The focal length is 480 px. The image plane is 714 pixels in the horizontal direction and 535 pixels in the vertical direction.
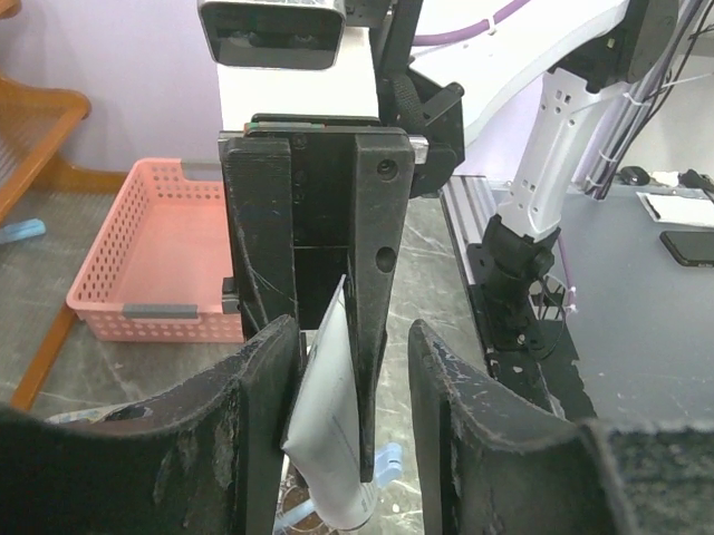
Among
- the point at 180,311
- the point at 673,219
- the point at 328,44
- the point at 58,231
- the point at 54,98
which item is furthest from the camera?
the point at 673,219

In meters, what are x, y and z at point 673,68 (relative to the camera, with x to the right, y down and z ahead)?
(0.501, -0.315, 0.740)

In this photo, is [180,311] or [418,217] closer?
[180,311]

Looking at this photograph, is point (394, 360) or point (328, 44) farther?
point (394, 360)

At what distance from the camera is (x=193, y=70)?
0.723 m

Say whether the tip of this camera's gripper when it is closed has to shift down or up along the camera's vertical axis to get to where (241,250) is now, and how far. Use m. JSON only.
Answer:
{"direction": "up", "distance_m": 0.025}

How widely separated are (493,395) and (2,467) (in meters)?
0.072

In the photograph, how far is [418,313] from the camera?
26.13 inches

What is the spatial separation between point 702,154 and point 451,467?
3.790ft

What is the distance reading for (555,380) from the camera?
597mm

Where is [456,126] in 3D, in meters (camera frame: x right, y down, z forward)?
(0.063, -0.089, 0.301)

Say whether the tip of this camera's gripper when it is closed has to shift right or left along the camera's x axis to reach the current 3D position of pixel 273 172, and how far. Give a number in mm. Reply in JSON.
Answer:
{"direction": "left", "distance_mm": 27}

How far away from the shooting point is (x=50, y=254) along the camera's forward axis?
0.691 meters

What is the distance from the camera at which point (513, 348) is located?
62.6 centimetres

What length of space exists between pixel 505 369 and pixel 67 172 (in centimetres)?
72.3

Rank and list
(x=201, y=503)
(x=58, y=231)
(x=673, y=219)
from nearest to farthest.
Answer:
1. (x=201, y=503)
2. (x=58, y=231)
3. (x=673, y=219)

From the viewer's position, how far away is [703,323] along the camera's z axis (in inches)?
26.95

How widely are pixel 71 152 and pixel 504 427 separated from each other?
92.5cm

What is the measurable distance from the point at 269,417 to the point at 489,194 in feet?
2.645

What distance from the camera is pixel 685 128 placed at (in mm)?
931

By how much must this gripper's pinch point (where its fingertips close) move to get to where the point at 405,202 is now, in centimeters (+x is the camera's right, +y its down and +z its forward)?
(1.9, -4.2, 2.7)

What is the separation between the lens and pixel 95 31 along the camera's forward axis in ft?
2.219

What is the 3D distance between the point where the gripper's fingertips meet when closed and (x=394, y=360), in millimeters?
472

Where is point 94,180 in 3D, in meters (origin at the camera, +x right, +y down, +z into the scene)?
(-0.419, -0.140, 0.778)

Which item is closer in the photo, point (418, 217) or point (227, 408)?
point (227, 408)

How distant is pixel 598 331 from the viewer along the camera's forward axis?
660 millimetres

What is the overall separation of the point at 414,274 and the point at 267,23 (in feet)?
1.909
